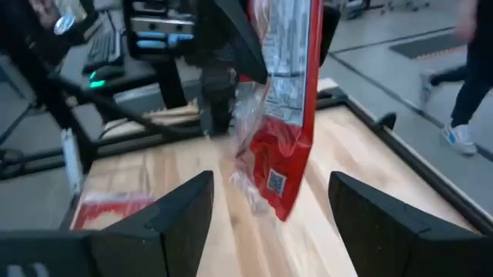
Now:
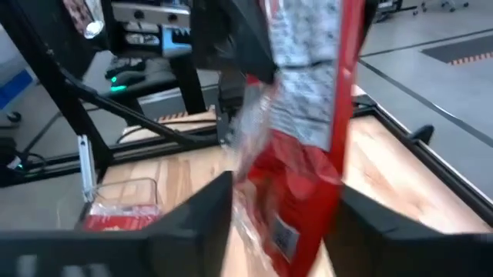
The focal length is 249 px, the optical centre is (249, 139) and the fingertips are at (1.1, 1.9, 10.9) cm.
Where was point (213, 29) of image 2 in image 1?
[213, 37]
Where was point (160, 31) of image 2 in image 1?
[166, 37]
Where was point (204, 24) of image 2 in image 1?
[205, 32]
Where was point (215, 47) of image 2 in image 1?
[214, 52]
